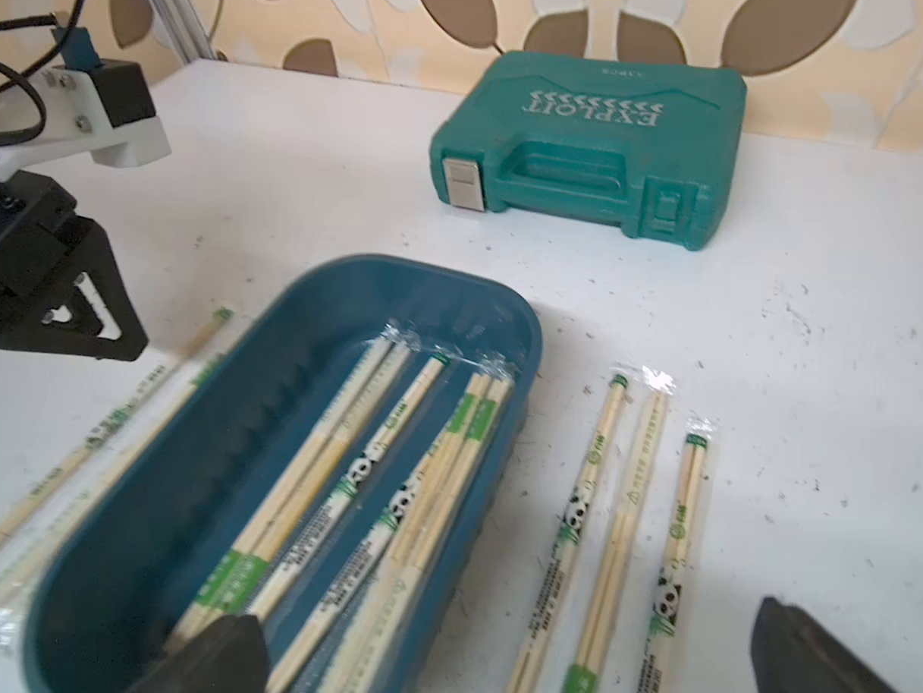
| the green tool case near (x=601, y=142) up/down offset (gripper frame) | Up: 4.9cm. |
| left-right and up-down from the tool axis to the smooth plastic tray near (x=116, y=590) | Left: 18.5cm / down: 11.5cm. |
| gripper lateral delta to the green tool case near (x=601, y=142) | Right: 8.1cm. |
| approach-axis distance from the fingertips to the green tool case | 38.1cm. |
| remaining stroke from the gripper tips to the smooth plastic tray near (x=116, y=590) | 10.8cm. |
